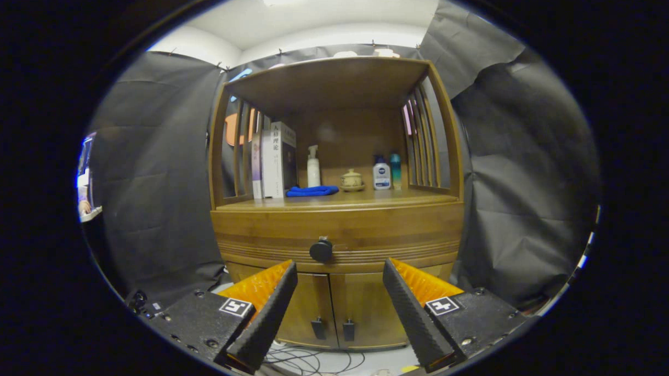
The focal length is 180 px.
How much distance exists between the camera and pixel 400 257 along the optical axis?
0.287 meters

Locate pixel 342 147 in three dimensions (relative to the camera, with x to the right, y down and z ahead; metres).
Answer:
(0.033, -0.189, 0.697)

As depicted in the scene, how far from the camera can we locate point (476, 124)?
0.697m

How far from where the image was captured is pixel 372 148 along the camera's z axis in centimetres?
68.6

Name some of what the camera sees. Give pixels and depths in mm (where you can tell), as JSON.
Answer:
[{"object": "white pump bottle", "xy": [313, 167], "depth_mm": 655}, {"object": "small lidded pot", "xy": [351, 179], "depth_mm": 621}, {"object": "table", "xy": [364, 199]}, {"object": "drawer", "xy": [337, 237], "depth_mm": 297}, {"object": "cabinet", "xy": [337, 301], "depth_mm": 305}, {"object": "folded blue cloth", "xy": [312, 191], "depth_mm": 550}]

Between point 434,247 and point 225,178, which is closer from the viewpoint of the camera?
point 434,247

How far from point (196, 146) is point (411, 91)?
1309 millimetres

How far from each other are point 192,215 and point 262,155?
2.996ft

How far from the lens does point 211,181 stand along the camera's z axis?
0.333 metres

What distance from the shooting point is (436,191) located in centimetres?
39.3

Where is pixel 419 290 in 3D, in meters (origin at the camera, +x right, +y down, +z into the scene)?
(0.054, 0.076, 0.085)

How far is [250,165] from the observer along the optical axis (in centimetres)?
52.4

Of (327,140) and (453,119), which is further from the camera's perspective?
(327,140)

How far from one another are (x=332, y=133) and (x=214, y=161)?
484 mm

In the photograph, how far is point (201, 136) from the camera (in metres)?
0.945

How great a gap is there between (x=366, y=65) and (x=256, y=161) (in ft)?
1.489

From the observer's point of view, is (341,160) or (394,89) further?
(341,160)

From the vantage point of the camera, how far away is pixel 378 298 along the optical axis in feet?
0.964
